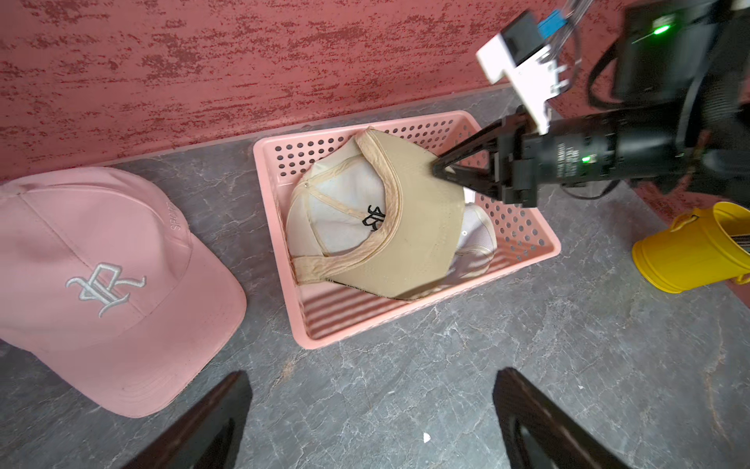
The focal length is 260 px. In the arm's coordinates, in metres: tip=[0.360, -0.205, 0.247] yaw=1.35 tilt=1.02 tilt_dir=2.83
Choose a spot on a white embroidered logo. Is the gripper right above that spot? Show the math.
White embroidered logo: pixel (95, 290)
Going straight down, the gripper lands at: (339, 395)
Offset right in the picture ≈ -0.224 m
Offset up in the picture ≈ 0.073 m
Picture right, in the arm's axes = (cos(yaw), sin(yaw)) = (cos(1.35), sin(1.35)) = (0.219, 0.976)
Picture up, in the arm's axes = (-sin(yaw), cos(yaw)) = (-0.976, 0.219)
Move = offset right · picture right + offset up · picture up = -0.224 · (0.219, 0.976) + 0.073 · (-0.976, 0.219) = (-0.120, -0.203) m
Goal = tip + move = (0.360, -0.205) + (-0.120, -0.203) = (0.240, -0.408) m
Distance to move = √((-0.120)² + (-0.203)²) = 0.236 m
Lined up (within 0.02 m)? 0.236 ≥ 0.02, so no
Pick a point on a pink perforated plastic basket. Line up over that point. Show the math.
Pink perforated plastic basket: pixel (332, 311)
Going straight down, the gripper lands at: (339, 395)
Offset right in the picture ≈ -0.015 m
Offset up in the picture ≈ 0.086 m
Picture right, in the arm's axes = (cos(yaw), sin(yaw)) = (cos(1.35), sin(1.35)) = (0.219, 0.976)
Picture up, in the arm's axes = (-sin(yaw), cos(yaw)) = (-0.976, 0.219)
Move = offset right · picture right + offset up · picture up = -0.015 · (0.219, 0.976) + 0.086 · (-0.976, 0.219) = (-0.087, 0.004) m
Goal = tip + move = (0.360, -0.205) + (-0.087, 0.004) = (0.273, -0.201) m
Distance to move = √((-0.087)² + 0.004²) = 0.087 m
Lined up before moving (within 0.02 m)? 0.087 ≥ 0.02, so no
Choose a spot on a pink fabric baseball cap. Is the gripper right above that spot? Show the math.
Pink fabric baseball cap: pixel (123, 303)
Going straight down, the gripper lands at: (339, 395)
Offset right in the picture ≈ -0.211 m
Offset up in the picture ≈ 0.067 m
Picture right, in the arm's axes = (cos(yaw), sin(yaw)) = (cos(1.35), sin(1.35)) = (0.219, 0.976)
Picture up, in the arm's axes = (-sin(yaw), cos(yaw)) = (-0.976, 0.219)
Move = offset right · picture right + offset up · picture up = -0.211 · (0.219, 0.976) + 0.067 · (-0.976, 0.219) = (-0.112, -0.191) m
Goal = tip + move = (0.360, -0.205) + (-0.112, -0.191) = (0.248, -0.396) m
Distance to move = √((-0.112)² + (-0.191)²) = 0.221 m
Lined up (within 0.02 m)? 0.221 ≥ 0.02, so no
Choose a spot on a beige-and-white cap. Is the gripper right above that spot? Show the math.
Beige-and-white cap: pixel (376, 217)
Going straight down, the gripper lands at: (339, 395)
Offset right in the picture ≈ 0.035 m
Offset up in the picture ≈ 0.196 m
Picture right, in the arm's axes = (cos(yaw), sin(yaw)) = (cos(1.35), sin(1.35)) = (0.219, 0.976)
Picture up, in the arm's axes = (-sin(yaw), cos(yaw)) = (-0.976, 0.219)
Move = offset right · picture right + offset up · picture up = 0.035 · (0.219, 0.976) + 0.196 · (-0.976, 0.219) = (-0.184, 0.077) m
Goal = tip + move = (0.360, -0.205) + (-0.184, 0.077) = (0.176, -0.128) m
Distance to move = √((-0.184)² + 0.077²) = 0.199 m
Lined up (within 0.02 m)? 0.199 ≥ 0.02, so no
